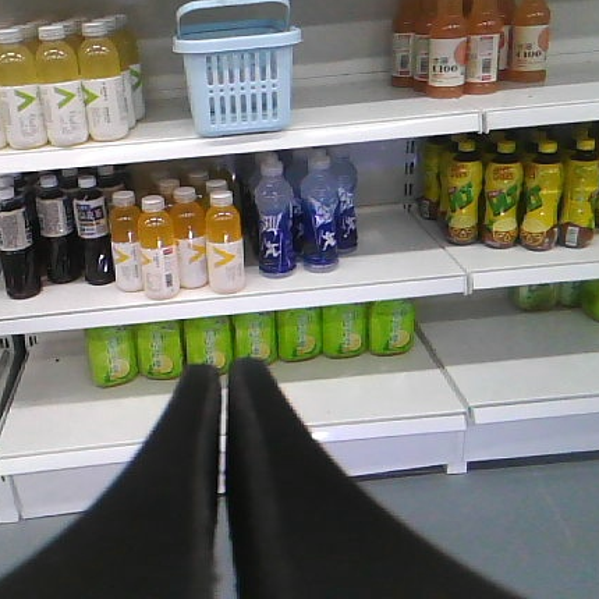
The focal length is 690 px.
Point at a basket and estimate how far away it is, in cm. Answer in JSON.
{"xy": [237, 61], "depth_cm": 105.4}
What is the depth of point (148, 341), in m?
1.422
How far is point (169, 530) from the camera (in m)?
0.069
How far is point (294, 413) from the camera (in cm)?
9.5
